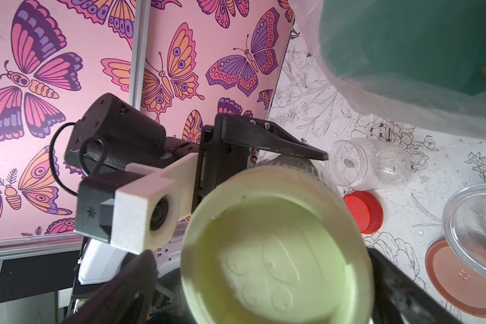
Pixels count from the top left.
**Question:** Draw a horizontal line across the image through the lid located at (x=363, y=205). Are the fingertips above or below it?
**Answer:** Below.

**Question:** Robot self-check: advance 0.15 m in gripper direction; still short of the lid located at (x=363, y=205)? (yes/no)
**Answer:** Yes.

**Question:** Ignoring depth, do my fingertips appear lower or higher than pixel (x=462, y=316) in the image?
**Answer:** Higher.

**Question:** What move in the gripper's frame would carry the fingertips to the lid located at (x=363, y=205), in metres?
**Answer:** Right 0.183 m / down 0.167 m / forward 0.222 m.

